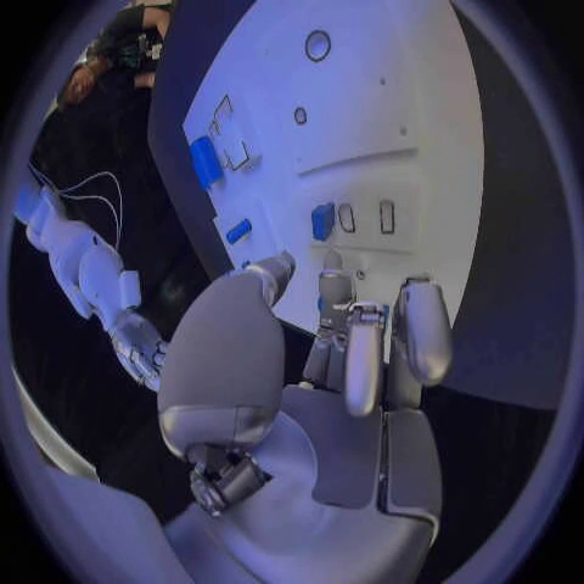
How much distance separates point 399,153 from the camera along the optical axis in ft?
0.306

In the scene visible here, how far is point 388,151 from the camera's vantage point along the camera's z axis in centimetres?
9.5

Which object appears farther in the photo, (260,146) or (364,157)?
(260,146)

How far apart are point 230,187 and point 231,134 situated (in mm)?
80

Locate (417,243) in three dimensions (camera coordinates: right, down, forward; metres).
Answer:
(0.106, -0.033, 0.117)

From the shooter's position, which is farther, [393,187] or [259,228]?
[259,228]

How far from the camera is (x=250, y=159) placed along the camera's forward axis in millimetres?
161

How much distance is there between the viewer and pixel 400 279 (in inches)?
5.72

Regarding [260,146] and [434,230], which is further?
[260,146]

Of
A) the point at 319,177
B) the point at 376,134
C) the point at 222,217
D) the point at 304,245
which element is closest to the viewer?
the point at 376,134

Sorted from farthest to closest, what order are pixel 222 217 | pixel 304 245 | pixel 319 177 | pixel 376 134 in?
pixel 222 217 > pixel 304 245 > pixel 319 177 > pixel 376 134

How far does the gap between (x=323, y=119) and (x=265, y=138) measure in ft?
0.240

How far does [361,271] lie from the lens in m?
0.157

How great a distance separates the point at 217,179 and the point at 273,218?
111 mm

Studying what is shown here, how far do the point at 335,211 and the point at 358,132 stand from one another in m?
0.062

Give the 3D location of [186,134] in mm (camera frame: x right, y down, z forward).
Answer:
(-208, -242, 224)

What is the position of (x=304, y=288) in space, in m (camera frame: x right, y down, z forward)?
(0.014, -0.003, 0.249)

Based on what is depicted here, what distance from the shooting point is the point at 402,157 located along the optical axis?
0.093 meters

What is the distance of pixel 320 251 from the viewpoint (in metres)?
0.192

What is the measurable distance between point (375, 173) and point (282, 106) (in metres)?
0.100

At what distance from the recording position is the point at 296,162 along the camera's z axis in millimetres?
144

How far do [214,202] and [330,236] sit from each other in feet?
0.775

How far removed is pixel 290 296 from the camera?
0.928ft
